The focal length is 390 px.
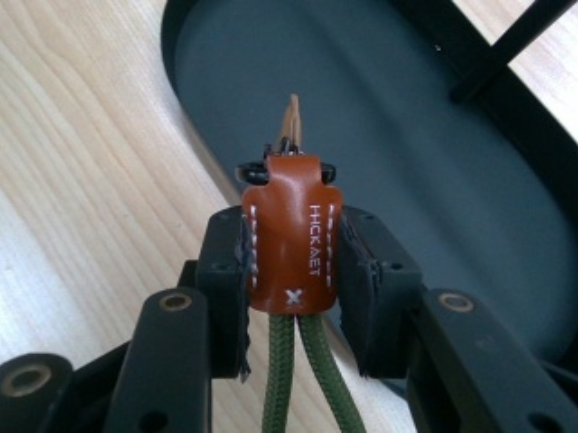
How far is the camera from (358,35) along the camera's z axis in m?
0.244

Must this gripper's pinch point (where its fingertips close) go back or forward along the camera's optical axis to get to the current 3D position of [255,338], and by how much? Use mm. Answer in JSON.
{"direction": "forward", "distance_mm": 96}

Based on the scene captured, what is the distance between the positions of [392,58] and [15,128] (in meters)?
0.231

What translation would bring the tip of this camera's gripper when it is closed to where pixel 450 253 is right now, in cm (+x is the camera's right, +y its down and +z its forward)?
(8.9, 1.2, 11.0)

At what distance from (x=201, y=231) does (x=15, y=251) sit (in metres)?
0.106

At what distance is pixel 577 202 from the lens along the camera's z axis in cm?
22.3

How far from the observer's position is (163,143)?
22.4 centimetres

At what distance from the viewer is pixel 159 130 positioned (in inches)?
8.89

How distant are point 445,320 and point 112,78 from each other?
234 millimetres

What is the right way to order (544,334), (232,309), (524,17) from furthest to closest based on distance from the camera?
(544,334)
(524,17)
(232,309)

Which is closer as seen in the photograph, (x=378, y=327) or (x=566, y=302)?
(x=378, y=327)

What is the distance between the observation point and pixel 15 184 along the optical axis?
215mm

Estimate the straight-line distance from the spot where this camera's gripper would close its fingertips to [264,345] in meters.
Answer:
0.114

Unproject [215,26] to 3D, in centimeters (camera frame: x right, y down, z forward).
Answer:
(-4.6, -11.8, 23.9)

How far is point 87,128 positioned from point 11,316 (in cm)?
11.4

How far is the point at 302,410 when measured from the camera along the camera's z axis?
20.4 cm

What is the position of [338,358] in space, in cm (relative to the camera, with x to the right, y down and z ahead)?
(2.6, 7.5, 21.0)

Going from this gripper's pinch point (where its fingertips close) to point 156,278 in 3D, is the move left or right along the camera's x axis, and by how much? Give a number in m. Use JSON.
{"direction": "left", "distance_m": 0.073}

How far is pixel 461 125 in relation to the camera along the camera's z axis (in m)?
0.237

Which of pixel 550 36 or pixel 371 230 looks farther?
pixel 550 36

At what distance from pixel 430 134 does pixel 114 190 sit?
7.32 inches

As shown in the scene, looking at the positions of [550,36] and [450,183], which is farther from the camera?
[550,36]

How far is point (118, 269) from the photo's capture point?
21.0 centimetres

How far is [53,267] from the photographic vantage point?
20.8 cm

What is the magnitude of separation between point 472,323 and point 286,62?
0.208 meters

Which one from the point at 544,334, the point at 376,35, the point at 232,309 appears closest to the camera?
the point at 232,309

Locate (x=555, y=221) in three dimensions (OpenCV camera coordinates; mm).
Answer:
(148, 3, 230)
